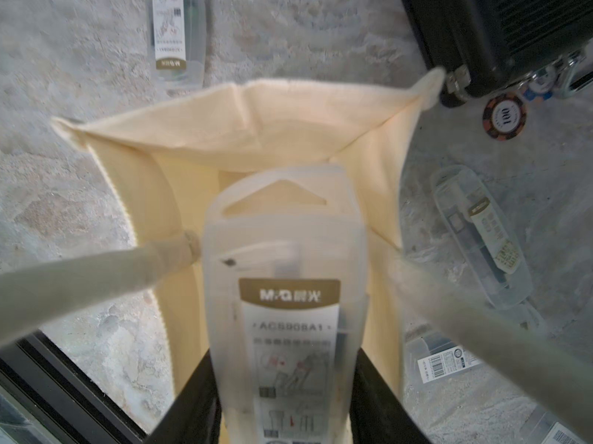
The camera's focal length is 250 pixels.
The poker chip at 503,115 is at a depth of 25cm.
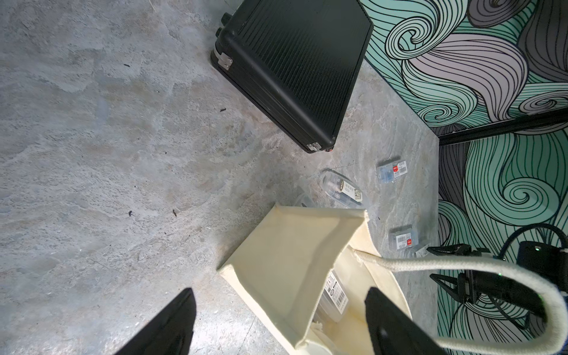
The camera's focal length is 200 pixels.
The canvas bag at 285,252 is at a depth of 21cm.
